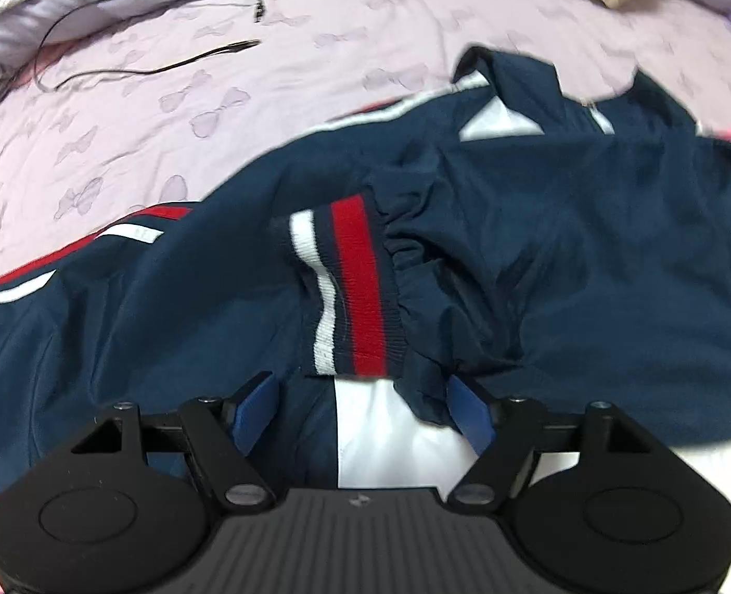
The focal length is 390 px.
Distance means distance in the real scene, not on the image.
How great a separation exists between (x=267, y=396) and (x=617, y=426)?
108 millimetres

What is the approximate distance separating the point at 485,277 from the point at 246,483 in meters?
0.111

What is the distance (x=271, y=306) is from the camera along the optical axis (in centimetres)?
15.7

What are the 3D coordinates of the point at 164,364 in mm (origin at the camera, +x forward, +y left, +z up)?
(146, 85, -29)

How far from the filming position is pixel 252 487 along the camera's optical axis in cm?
6.3

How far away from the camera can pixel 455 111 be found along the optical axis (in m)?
0.184

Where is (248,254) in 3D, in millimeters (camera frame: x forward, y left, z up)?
(158, 50, 18)

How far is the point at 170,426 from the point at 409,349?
0.088 m

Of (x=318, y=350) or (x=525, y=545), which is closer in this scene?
(x=525, y=545)

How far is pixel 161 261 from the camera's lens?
0.485ft

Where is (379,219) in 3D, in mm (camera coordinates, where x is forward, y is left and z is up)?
(152, -6, 31)

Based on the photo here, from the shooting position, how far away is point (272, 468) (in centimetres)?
12.9

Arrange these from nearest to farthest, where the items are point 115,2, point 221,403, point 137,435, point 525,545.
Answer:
1. point 525,545
2. point 137,435
3. point 221,403
4. point 115,2

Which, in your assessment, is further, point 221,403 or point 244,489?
point 221,403

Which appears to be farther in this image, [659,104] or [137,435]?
[659,104]

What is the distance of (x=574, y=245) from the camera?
159 mm

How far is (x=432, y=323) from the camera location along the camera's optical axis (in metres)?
0.138

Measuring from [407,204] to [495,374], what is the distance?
0.248 ft

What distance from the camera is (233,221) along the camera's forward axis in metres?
0.155

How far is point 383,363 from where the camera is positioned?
0.142 m

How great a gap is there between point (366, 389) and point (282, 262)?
0.063 meters

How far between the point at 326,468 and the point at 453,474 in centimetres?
4.7

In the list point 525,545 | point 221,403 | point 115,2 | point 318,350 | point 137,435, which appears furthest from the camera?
point 115,2
